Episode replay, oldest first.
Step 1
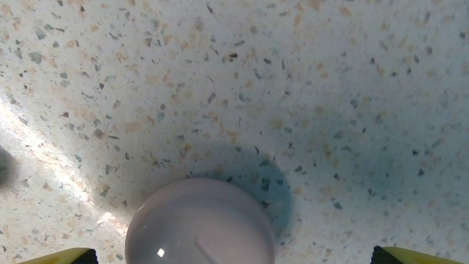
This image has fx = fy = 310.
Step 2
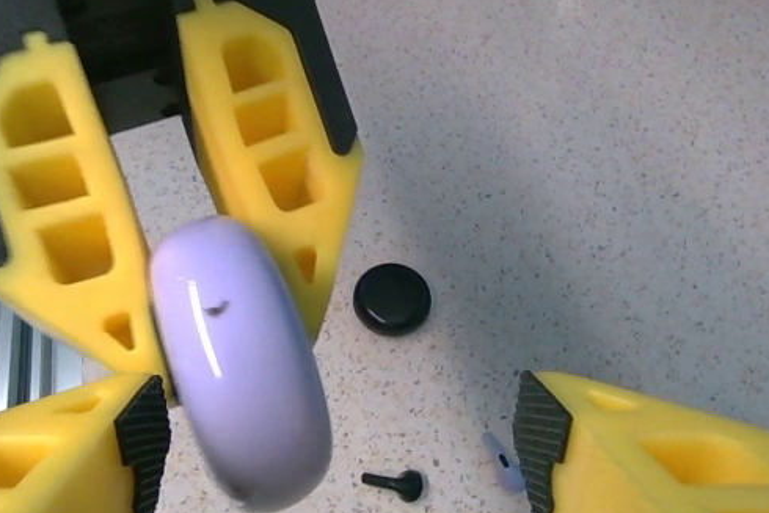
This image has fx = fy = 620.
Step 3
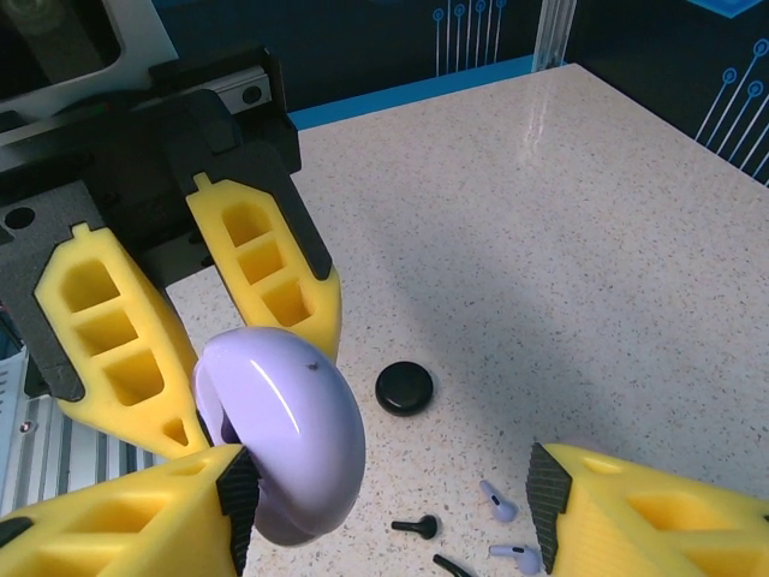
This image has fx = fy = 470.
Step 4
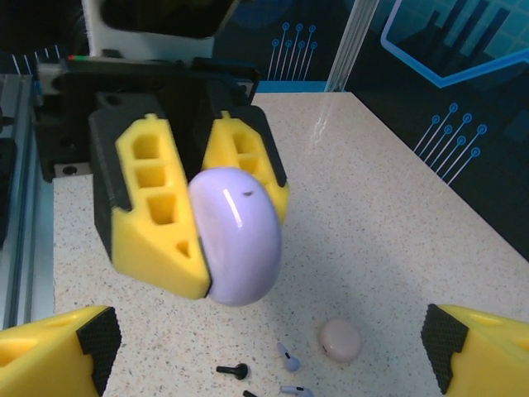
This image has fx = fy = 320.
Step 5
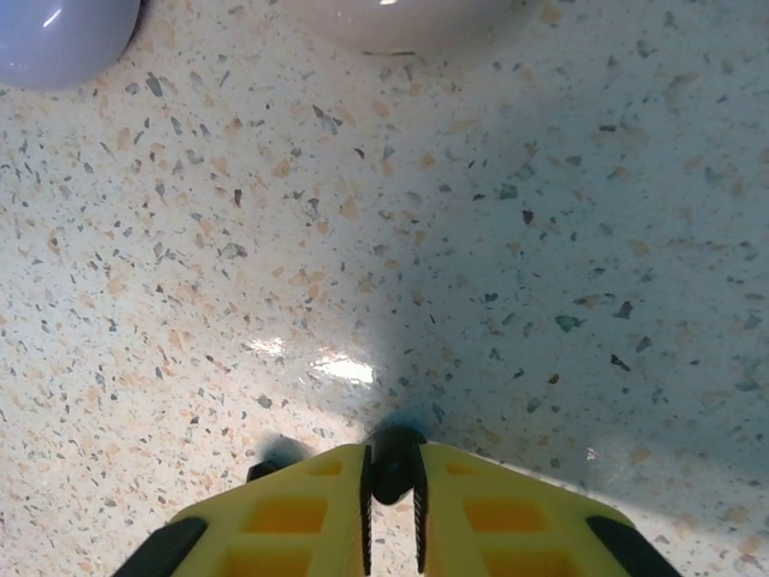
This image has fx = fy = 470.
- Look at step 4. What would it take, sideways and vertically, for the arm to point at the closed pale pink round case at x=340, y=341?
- 82 mm right and 231 mm down.
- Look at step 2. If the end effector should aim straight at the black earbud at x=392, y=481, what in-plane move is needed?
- The offset is 31 mm right and 218 mm down.
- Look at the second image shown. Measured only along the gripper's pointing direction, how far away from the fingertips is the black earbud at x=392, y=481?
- 152 mm forward.
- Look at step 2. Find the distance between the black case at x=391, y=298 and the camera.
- Maybe 383 mm.
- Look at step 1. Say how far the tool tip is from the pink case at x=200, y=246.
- The gap is 11 mm.
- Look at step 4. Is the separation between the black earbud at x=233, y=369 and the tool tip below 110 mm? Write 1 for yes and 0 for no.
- 0
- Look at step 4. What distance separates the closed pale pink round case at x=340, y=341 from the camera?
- 365 mm or so.
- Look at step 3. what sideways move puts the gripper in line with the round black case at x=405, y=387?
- Around 13 mm right.
